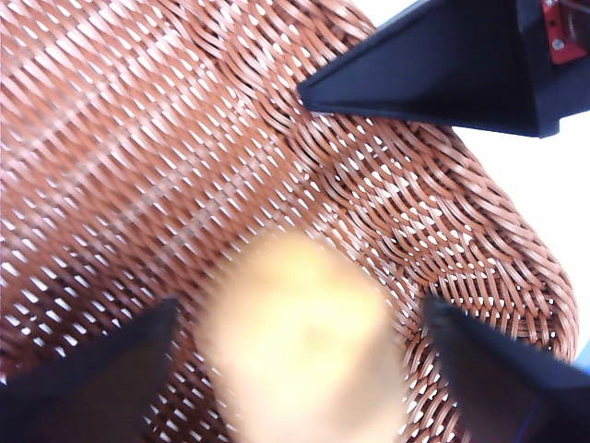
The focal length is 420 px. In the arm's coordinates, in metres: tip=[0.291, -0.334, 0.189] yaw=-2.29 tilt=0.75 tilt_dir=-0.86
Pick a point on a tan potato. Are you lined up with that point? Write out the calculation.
Tan potato: at (301, 350)
Going straight down, the gripper lands at: (289, 326)
Gap right in the image ≈ 0.005 m
Gap up in the image ≈ -0.009 m
Image right, in the arm's axes = (cos(yaw), sin(yaw)) = (cos(-2.29), sin(-2.29)) = (-0.659, -0.752)
Image up, in the arm's axes = (-sin(yaw), cos(yaw)) = (0.752, -0.659)
Move = gap right × image right + gap up × image up = 0.005 × (-0.659, -0.752) + (-0.009) × (0.752, -0.659) = (-0.010, 0.002) m
Target = tip + move = (0.291, -0.334) + (-0.010, 0.002) = (0.281, -0.332) m
Length of the move = √((-0.010)² + 0.002²) = 0.010 m
Lined up (within 0.02 m)? 0.010 < 0.02, so yes
